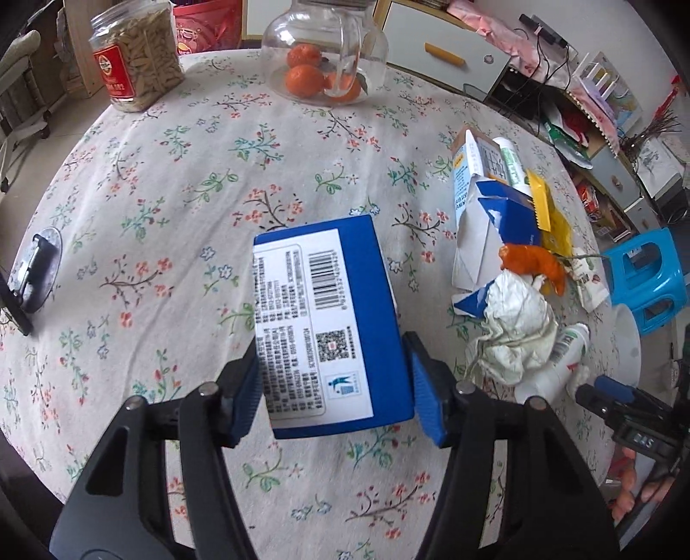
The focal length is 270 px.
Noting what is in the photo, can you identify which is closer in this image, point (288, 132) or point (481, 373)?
point (481, 373)

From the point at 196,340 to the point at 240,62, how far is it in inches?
13.48

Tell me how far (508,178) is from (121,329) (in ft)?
1.091

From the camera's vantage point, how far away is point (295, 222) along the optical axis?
0.172 meters

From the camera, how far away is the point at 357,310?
0.104 metres

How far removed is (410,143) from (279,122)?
0.411 ft

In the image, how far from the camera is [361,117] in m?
0.230

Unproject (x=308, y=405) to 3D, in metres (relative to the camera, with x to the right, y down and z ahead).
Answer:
(-0.010, 0.051, 0.091)

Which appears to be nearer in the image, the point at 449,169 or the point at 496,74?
the point at 449,169

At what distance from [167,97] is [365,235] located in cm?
29.3

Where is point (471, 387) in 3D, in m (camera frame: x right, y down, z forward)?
(0.044, 0.038, 0.072)

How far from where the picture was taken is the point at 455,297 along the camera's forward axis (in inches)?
6.92

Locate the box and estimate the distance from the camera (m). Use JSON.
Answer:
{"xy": [332, 318], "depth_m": 0.104}

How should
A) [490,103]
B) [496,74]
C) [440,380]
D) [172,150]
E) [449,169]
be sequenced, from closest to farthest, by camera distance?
[440,380]
[172,150]
[449,169]
[496,74]
[490,103]

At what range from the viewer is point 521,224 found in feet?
0.509

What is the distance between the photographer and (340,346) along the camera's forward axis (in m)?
0.099

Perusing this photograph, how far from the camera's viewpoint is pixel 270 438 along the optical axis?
0.120 m

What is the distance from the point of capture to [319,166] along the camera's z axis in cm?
19.6
